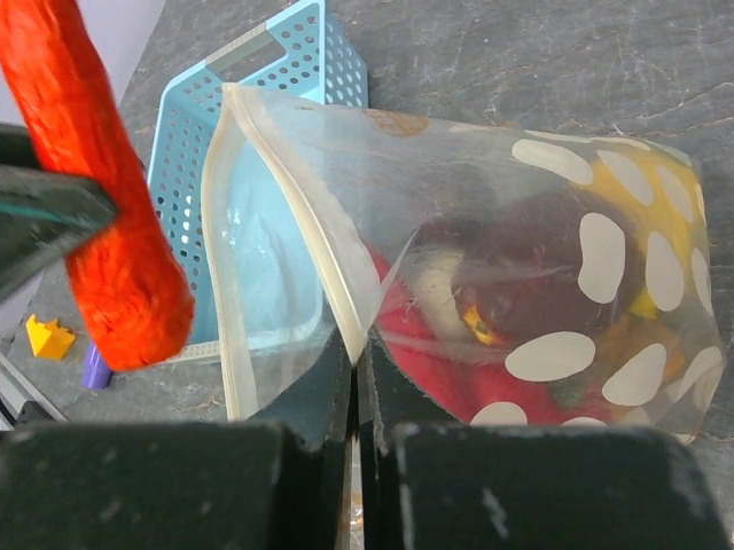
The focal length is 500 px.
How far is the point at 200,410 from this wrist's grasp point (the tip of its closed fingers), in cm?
36.3

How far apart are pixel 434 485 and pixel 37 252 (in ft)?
0.465

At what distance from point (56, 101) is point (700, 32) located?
0.372 metres

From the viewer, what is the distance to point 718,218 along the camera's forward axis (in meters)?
0.285

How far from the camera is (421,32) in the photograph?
1.483ft

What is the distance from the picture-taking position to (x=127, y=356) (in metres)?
0.157

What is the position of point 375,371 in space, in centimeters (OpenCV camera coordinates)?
(0.2, 2.0, 10.2)

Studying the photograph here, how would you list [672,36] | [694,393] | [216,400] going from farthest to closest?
[216,400] → [672,36] → [694,393]

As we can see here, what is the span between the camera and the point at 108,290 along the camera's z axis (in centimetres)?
14.6

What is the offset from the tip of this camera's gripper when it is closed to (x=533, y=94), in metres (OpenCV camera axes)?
(0.129, -0.153, 0.223)

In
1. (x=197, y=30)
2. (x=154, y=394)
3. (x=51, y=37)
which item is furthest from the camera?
(x=197, y=30)

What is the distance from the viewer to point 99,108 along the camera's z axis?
0.127 meters

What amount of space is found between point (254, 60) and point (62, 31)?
38.6 centimetres

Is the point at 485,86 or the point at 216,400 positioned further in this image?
the point at 216,400

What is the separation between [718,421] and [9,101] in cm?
88.4

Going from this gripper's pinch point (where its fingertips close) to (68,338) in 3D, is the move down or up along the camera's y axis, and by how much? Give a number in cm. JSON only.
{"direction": "down", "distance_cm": 6.3}

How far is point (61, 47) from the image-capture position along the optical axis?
0.382ft

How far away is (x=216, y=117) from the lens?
0.536 metres

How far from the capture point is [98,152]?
0.130 metres

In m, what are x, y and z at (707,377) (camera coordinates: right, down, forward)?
(0.174, 0.053, 0.254)

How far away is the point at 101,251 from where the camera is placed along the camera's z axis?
140 mm

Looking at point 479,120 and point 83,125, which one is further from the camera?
point 479,120

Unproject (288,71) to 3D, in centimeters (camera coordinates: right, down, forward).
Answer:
(-7.6, -19.6, 47.6)

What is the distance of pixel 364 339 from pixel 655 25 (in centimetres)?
34.6

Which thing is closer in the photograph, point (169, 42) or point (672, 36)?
point (672, 36)

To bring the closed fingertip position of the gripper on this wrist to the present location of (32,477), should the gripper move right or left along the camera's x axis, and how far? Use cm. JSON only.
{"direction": "left", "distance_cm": 1.8}

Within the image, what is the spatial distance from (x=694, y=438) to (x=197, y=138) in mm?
500
